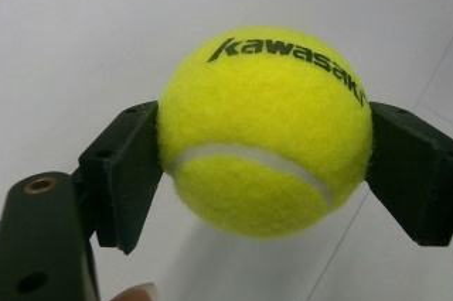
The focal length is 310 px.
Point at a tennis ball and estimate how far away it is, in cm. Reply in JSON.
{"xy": [265, 113], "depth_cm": 8.1}
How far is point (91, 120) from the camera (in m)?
0.191
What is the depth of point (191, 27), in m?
0.218
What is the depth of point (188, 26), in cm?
21.9
